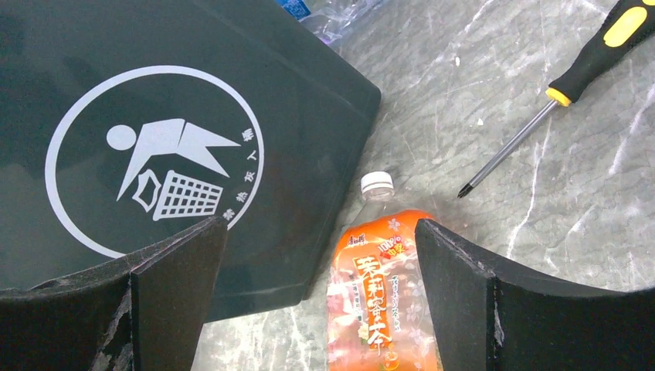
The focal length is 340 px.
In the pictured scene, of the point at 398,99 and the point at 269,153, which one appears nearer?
the point at 269,153

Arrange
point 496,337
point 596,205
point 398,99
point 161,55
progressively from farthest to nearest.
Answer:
point 398,99 → point 596,205 → point 161,55 → point 496,337

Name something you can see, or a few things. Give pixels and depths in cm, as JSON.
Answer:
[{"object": "yellow-handled screwdriver", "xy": [581, 74], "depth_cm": 22.7}, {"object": "orange-label bottle", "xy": [377, 286], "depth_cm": 27.3}]

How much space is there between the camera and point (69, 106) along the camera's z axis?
0.547 feet

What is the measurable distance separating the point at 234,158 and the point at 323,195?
111 mm

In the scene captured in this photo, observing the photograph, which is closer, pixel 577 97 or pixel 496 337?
pixel 496 337

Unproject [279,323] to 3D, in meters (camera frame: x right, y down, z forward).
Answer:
(-0.065, 0.168, 0.404)

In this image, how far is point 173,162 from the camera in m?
0.212

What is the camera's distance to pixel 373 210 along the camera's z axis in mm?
327

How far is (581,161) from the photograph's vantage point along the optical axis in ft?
0.759

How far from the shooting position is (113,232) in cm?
20.1

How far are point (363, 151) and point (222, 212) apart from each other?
0.173 meters

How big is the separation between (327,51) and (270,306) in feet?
0.807

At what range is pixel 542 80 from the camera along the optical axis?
25.8cm

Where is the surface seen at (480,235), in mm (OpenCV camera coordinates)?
(118, 41, 268)

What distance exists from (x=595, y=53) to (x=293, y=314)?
1.209ft

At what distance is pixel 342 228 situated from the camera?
0.363 m

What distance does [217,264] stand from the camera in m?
0.145
